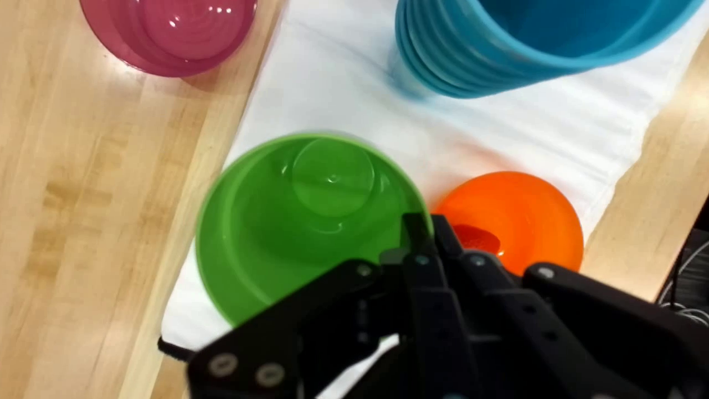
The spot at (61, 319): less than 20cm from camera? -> no
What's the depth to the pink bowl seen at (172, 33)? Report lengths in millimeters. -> That's 321mm.
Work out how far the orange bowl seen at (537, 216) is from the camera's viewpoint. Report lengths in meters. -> 0.326m.
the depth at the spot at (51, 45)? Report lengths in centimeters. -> Somewhere near 32.5cm.
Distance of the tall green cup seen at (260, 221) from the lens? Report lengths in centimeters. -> 21.4cm or so.
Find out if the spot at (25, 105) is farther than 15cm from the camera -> yes
